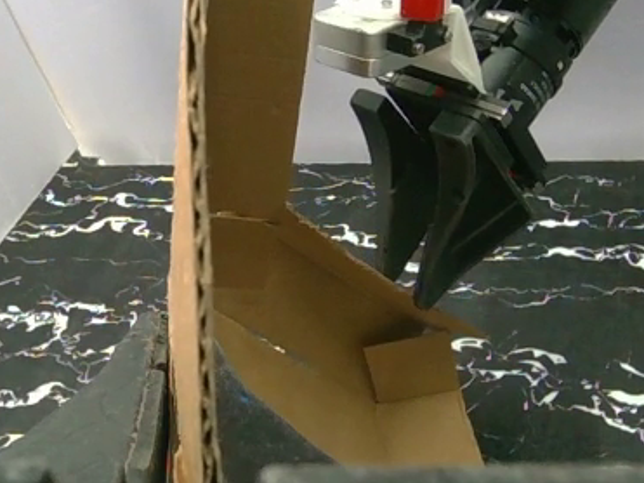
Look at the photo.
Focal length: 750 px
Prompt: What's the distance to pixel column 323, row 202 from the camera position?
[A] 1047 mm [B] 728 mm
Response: [B] 728 mm

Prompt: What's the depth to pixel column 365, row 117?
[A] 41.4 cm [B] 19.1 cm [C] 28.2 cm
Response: [A] 41.4 cm

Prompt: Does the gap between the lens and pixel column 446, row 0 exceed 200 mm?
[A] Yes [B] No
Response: [A] Yes

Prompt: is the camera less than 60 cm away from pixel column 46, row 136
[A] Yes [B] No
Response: [B] No

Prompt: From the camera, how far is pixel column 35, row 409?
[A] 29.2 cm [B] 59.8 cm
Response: [B] 59.8 cm

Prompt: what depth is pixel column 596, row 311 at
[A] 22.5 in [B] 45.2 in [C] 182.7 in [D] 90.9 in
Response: [A] 22.5 in

